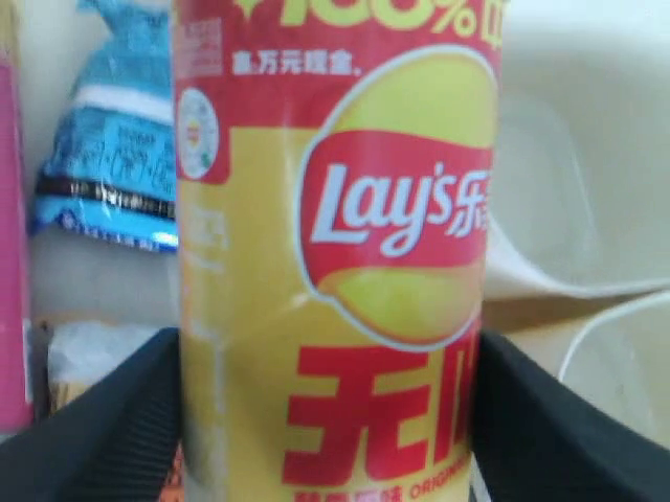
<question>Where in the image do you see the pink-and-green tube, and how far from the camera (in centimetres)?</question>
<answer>I can't answer that: there isn't a pink-and-green tube in the photo.</answer>
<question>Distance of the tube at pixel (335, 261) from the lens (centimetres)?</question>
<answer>7.7cm.</answer>
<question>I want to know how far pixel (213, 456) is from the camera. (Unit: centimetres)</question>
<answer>8.8cm.</answer>
